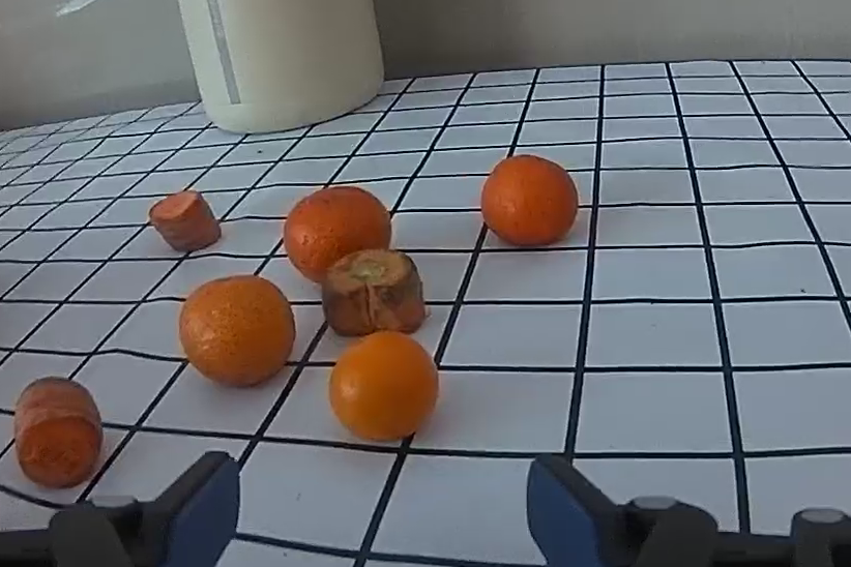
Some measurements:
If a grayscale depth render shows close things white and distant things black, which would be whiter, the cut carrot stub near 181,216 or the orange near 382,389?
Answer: the orange
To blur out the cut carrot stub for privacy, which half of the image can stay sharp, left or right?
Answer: right
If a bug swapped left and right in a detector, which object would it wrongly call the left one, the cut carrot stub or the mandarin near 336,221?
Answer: the mandarin
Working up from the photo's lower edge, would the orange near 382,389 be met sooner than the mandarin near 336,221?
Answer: yes
